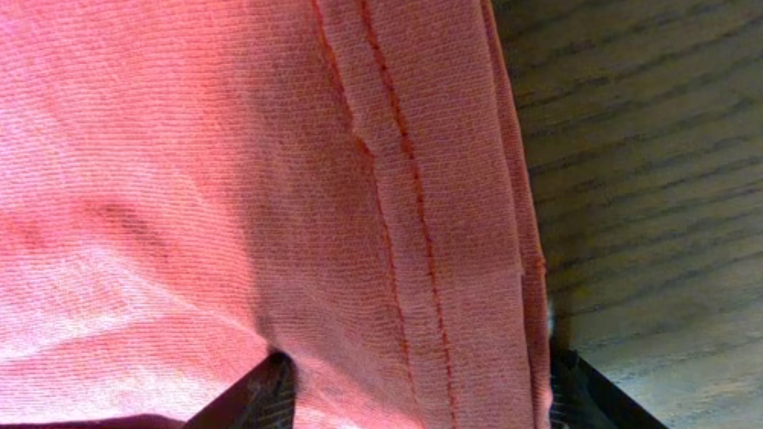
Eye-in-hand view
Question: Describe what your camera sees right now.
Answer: A reddish-pink piece of cloth with a stitched hem fills most of the view, lying over a brown wood-grain surface. Two dark gripper fingertips show at the bottom edge, close to the cloth. Part of the fabric on the left is brightly lit, and there are soft folds in it.

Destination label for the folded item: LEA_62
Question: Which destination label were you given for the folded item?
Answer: The destination label for the folded item is LEA_62.

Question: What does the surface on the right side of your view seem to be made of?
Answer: Wood, or a wood-look material

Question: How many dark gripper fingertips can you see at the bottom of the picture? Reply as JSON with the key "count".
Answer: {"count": 2}

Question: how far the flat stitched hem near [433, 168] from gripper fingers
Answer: Approximately 1.7 inches.

